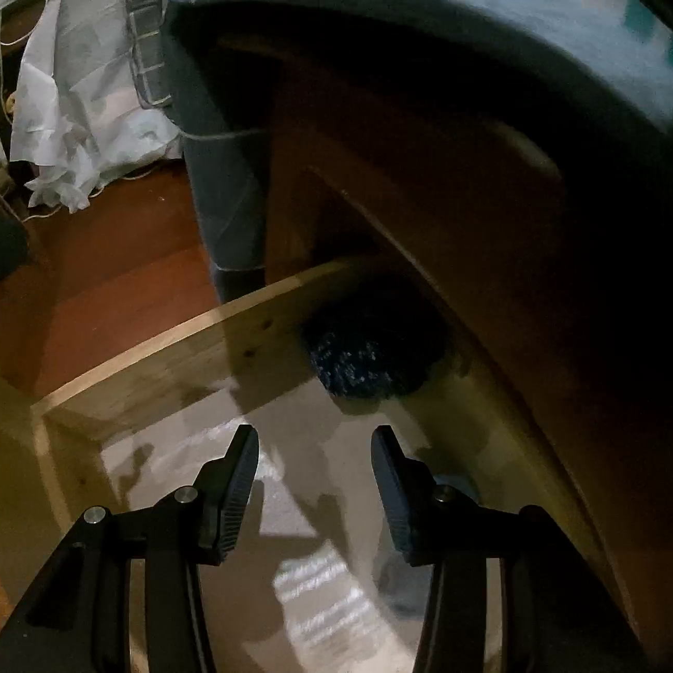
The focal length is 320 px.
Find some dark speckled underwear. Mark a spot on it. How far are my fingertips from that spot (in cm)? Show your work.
Where the fingertips would meet: pixel (318, 439), depth ≈ 12.9 cm
Dark speckled underwear: pixel (363, 363), depth ≈ 20.3 cm
Forward = object depth - fingertip depth = 20.3 - 12.9 = 7.4 cm
Right of the fingertips ≈ 3.0 cm
Down from the fingertips ≈ -2.9 cm
Total distance = √(forward² + right² + down²) = √(7.4² + 3.0² + (-2.9)²) = 8.5 cm
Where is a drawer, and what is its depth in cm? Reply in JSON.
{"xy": [172, 357], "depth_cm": 16.7}
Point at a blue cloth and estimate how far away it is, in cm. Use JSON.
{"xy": [229, 197], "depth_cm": 18.2}
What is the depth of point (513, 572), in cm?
5.0
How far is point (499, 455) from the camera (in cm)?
21.9
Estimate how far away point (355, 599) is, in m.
0.161
